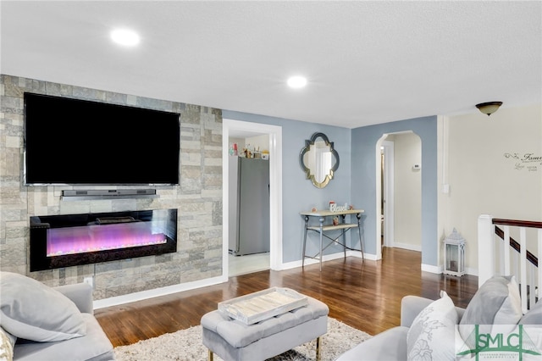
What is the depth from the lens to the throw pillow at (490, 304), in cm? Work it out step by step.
Edge pixels: (458, 326), (520, 306)
Physical size across the line of sight ≈ 27.1 cm
Size in pixels = √((520 - 458)² + (326 - 306)²) = 65 px
Focal length ≈ 340 px
Depth = focal length · physical size / size in pixels = 340 · 27.1 / 65 = 141.8 cm
